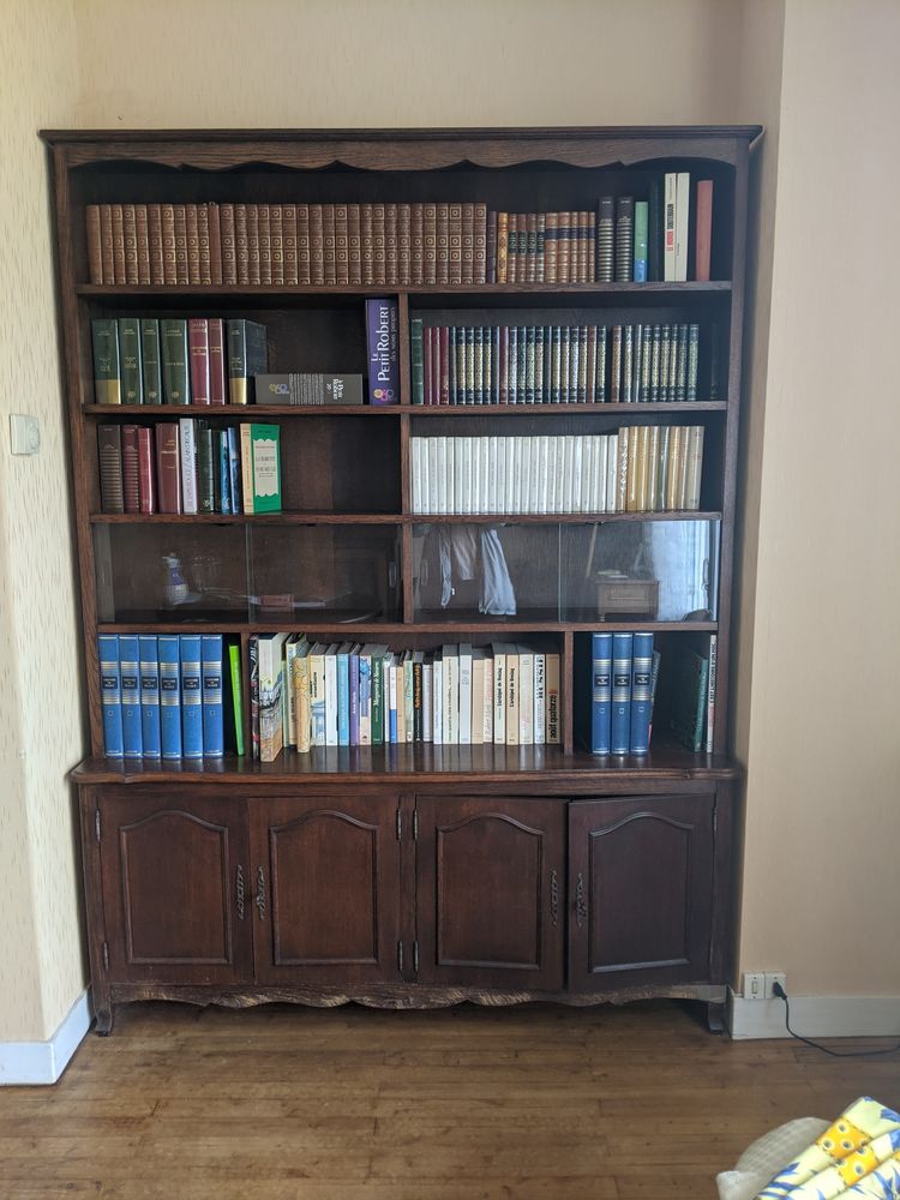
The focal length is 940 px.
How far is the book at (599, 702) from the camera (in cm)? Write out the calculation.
Opposite edges: (602, 632), (600, 756)
True size: about 29.2 cm
Size in the image = sqrt((602 - 600)^2 + (756 - 632)^2) = 124 px
Depth = focal length * true size / size in the image = 940 * 29.2 / 124 = 221.4 cm
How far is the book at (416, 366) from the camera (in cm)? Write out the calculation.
Opposite edges: (416, 317), (418, 404)
True size: about 19.9 cm
Size in the image = sqrt((418 - 416)^2 + (404 - 317)^2) = 87 px
Depth = focal length * true size / size in the image = 940 * 19.9 / 87 = 215.0 cm
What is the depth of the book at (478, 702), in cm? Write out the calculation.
Opposite edges: (478, 650), (477, 745)
True size: about 25.3 cm
Size in the image = sqrt((478 - 477)^2 + (745 - 650)^2) = 95 px
Depth = focal length * true size / size in the image = 940 * 25.3 / 95 = 250.3 cm
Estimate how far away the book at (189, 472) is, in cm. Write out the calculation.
Opposite edges: (187, 418), (190, 514)
True size: about 22.0 cm
Size in the image = sqrt((190 - 187)^2 + (514 - 418)^2) = 96 px
Depth = focal length * true size / size in the image = 940 * 22.0 / 96 = 215.4 cm
